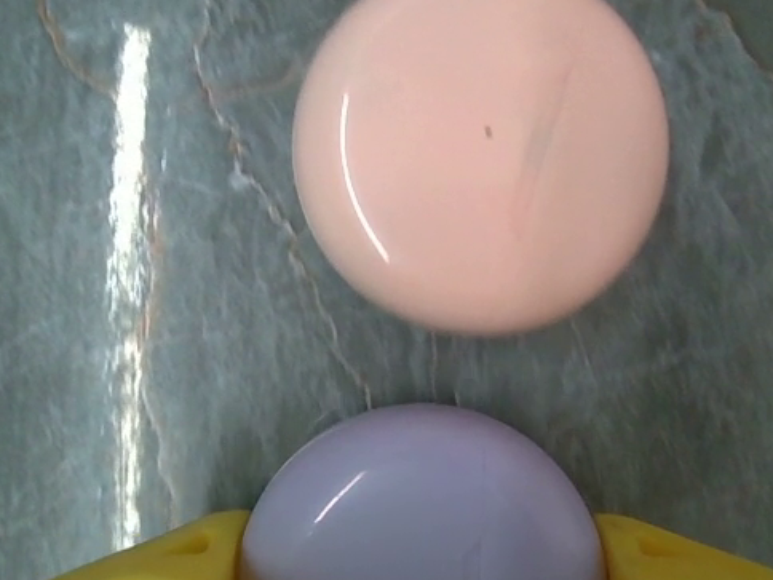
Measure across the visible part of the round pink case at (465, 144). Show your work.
Actual size ~ 4.8 cm
Edges: (293, 144), (668, 144)
Size in pixels = 668 - 293 = 375 px
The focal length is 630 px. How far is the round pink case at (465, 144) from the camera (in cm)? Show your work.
Distance from the camera = focal length * actual size / size in pixels = 630 * 4.8 / 375 = 8.1 cm
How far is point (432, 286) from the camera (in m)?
0.080
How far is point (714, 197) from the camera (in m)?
0.097
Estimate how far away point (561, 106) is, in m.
0.077
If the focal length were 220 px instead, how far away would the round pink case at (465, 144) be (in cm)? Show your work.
Distance from the camera = focal length * actual size / size in pixels = 220 * 4.8 / 375 = 2.8 cm
